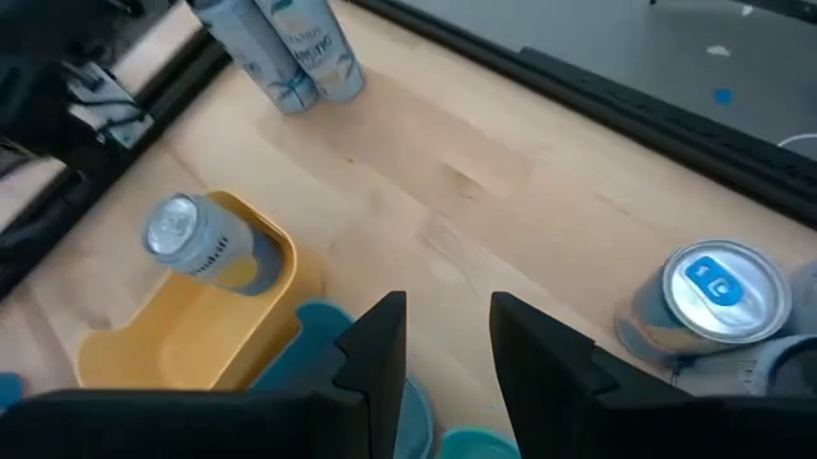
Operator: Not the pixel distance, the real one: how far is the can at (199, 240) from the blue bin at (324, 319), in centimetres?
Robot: Around 11.3 centimetres.
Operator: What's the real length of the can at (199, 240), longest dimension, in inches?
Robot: Around 4.8 inches.
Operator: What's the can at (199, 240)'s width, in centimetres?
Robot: Around 5.8 centimetres.
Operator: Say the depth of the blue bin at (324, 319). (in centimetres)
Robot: Around 32.7 centimetres.
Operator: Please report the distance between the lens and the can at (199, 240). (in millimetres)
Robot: Around 312 millimetres.
